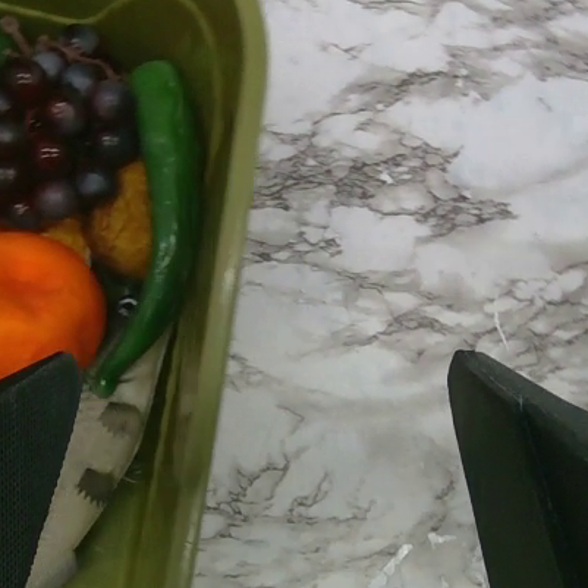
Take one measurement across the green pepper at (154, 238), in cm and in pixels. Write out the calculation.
Physical size ≈ 13.3 cm
Opposite edges: (139, 355), (177, 74)
Apparent size = √((177 - 139)² + (355 - 74)²) = 284 px
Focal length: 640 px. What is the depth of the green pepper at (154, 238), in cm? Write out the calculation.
Distance = focal length · physical size / apparent size = 640 · 13.3 / 284 = 30.0 cm
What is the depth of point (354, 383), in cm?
38.3
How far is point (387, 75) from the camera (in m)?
0.414
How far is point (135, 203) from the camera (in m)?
0.309
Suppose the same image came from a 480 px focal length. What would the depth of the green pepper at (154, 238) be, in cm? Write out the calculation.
Distance = focal length · physical size / apparent size = 480 · 13.3 / 284 = 22.5 cm
